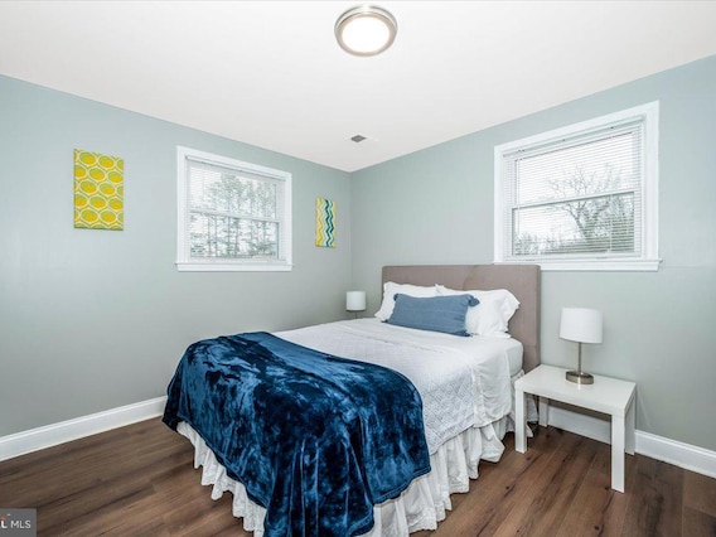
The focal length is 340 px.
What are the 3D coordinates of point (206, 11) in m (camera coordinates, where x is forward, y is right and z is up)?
(1.78, -0.81, 1.36)

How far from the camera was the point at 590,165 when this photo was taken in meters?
2.70

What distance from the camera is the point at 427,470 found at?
1634mm

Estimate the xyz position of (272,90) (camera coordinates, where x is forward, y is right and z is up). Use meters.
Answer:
(2.54, -0.64, 1.35)

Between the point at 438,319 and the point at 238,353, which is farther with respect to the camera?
the point at 438,319

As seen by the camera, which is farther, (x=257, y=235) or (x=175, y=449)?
(x=257, y=235)

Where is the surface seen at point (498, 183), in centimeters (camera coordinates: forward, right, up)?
(315, 129, 79)

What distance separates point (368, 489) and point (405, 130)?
296 cm

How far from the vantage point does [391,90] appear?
2.56 m

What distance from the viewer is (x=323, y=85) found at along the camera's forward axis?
8.14 feet

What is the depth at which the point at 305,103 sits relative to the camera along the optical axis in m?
2.76

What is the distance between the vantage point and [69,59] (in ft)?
7.08

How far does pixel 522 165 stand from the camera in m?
3.08

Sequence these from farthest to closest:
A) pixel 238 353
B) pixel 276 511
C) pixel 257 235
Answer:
pixel 257 235 > pixel 238 353 > pixel 276 511

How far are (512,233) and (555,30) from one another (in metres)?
1.60

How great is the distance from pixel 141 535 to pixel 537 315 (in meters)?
2.93

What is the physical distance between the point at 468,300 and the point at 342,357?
4.30ft

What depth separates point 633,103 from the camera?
246cm

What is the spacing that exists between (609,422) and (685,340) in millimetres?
765

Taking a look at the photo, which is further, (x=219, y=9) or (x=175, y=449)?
(x=175, y=449)

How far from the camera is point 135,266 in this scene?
2851mm

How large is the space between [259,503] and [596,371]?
2.52 meters

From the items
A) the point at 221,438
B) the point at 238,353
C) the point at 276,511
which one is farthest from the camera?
the point at 238,353
